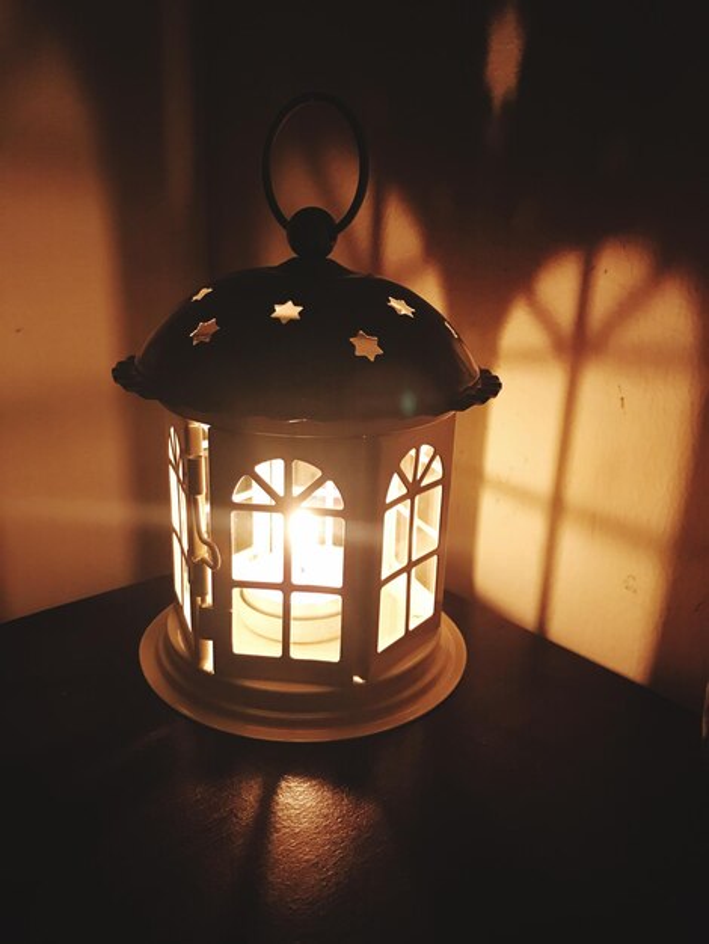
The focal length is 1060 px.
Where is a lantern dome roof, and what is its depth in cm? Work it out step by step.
Location: (306, 350)
Endpoints: (119, 362), (497, 377)
Span in pixels = √((497 − 119)² + (377 − 362)²) = 378 px
True span ≈ 11.6 cm
Depth = focal length × true span / span in pixels = 1060 × 11.6 / 378 = 32.5 cm
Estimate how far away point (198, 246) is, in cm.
48.8
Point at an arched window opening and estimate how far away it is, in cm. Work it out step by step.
Location: (411, 545)
Endpoints: (391, 644), (423, 445)
Span in pixels = √((423 − 391)² + (644 − 445)²) = 202 px
True span ≈ 7.4 cm
Depth = focal length × true span / span in pixels = 1060 × 7.4 / 202 = 38.8 cm
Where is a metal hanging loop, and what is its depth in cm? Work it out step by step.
Location: (358, 142)
Endpoints: (305, 92), (335, 232)
Span in pixels = √((335 − 305)² + (232 − 92)²) = 143 px
True span ≈ 4.6 cm
Depth = focal length × true span / span in pixels = 1060 × 4.6 / 143 = 34.1 cm
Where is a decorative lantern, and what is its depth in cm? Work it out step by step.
Location: (308, 492)
Endpoints: (303, 736), (313, 94)
Span in pixels = √((313 − 303)² + (736 − 94)²) = 642 px
True span ≈ 21.2 cm
Depth = focal length × true span / span in pixels = 1060 × 21.2 / 642 = 35.0 cm
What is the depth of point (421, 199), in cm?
41.0
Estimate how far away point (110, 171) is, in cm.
44.0
